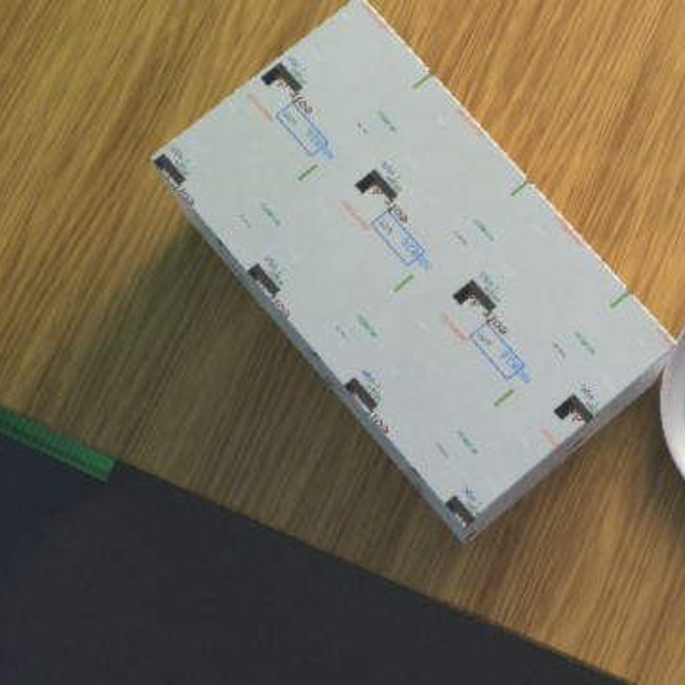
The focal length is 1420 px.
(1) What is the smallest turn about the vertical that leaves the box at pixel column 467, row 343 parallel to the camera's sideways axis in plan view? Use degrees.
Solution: 51°.
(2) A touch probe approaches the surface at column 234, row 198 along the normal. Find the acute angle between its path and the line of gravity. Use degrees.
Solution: 0°.
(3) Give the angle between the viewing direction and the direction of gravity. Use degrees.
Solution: 14°.
